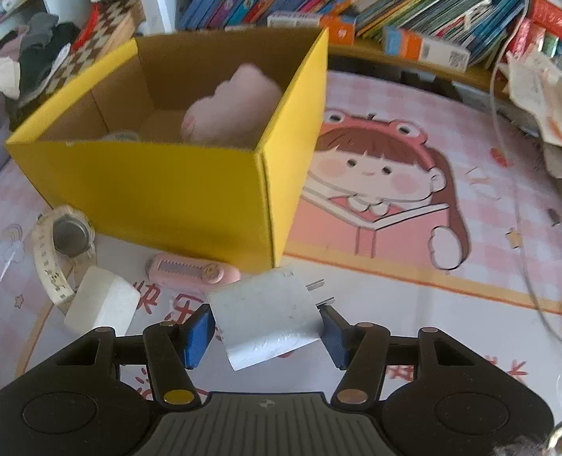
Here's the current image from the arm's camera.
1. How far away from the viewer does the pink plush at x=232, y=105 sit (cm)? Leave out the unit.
24.6
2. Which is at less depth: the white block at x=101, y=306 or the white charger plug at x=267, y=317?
white charger plug
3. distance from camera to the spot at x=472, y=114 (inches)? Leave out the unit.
13.9
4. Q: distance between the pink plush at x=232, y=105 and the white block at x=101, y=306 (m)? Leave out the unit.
0.195
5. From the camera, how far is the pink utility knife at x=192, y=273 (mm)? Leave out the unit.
201
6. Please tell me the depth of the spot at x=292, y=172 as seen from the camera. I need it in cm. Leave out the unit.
19.4
